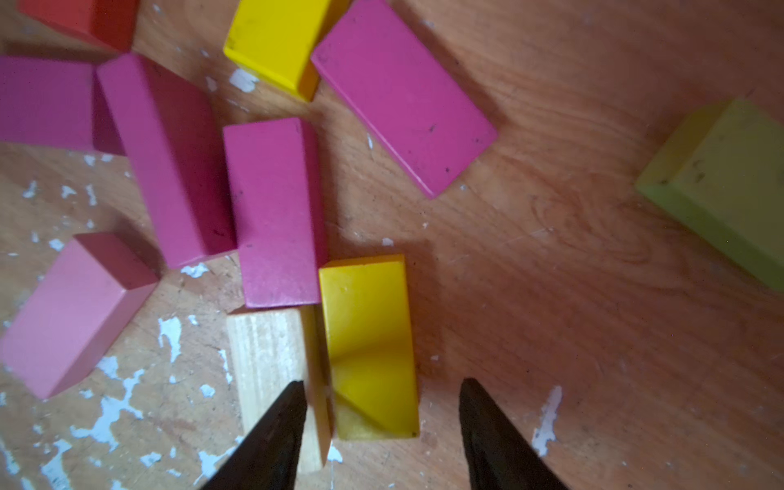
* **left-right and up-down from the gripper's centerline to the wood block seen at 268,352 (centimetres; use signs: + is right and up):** [-4.5, +0.6]
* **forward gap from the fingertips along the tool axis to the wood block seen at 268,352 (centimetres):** 1.3
